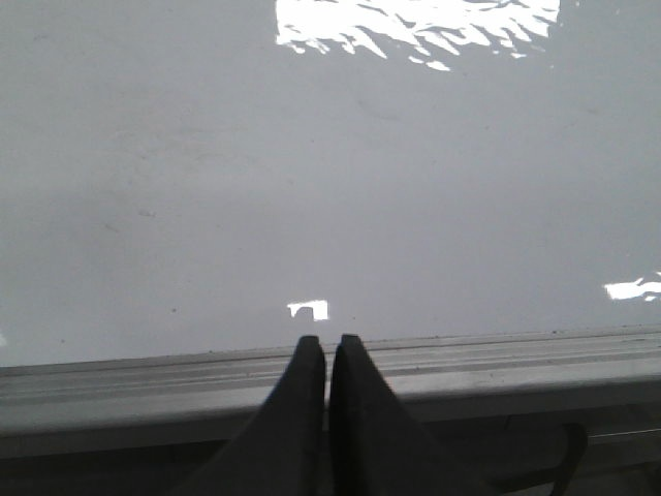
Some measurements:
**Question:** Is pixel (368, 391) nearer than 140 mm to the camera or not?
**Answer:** Yes

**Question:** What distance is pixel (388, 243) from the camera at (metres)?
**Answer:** 0.186 m

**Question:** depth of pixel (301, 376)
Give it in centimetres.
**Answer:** 9.1 cm

